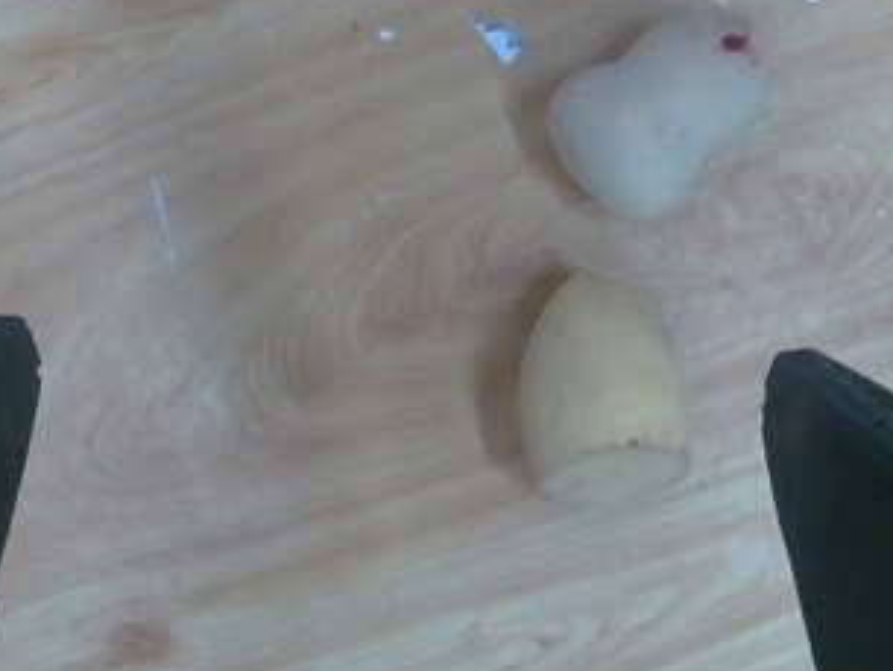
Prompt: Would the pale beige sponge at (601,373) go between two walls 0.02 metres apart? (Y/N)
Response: N

